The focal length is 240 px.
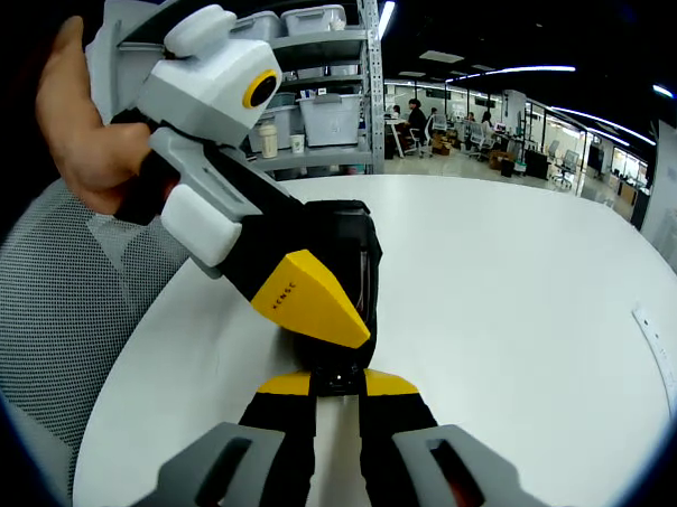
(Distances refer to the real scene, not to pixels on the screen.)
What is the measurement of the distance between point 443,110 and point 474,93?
3.860 feet

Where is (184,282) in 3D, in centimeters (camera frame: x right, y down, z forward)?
(-17.0, 3.1, 22.1)

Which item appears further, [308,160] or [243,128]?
[308,160]

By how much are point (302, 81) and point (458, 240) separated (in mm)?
2093

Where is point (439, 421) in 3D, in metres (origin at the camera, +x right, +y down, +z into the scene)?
(0.057, 0.095, 0.100)

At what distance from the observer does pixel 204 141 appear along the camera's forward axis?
0.11 meters

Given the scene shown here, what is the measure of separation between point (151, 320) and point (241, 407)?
140 millimetres

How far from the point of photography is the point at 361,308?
110 mm

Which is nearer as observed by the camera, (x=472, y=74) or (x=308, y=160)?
(x=308, y=160)

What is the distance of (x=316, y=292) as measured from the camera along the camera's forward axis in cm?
8.3

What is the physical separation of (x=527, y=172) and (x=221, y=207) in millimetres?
5266

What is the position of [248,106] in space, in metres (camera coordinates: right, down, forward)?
(-0.052, -0.085, 0.110)

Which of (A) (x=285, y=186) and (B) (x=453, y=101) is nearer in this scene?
(A) (x=285, y=186)

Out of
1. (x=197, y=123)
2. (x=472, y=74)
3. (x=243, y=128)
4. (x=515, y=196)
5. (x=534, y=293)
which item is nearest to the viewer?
(x=197, y=123)

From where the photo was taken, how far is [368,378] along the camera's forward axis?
0.09m

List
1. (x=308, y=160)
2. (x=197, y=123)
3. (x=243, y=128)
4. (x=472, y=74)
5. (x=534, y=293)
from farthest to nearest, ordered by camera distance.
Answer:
(x=472, y=74) → (x=308, y=160) → (x=534, y=293) → (x=243, y=128) → (x=197, y=123)

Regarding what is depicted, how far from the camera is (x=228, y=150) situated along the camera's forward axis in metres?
0.14

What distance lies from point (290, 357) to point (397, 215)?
0.782 feet

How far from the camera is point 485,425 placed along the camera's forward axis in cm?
8.9

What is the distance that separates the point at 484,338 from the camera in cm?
14.2

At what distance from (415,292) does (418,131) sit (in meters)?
4.74

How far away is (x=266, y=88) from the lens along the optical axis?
0.11 meters

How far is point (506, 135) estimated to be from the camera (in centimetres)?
352.7
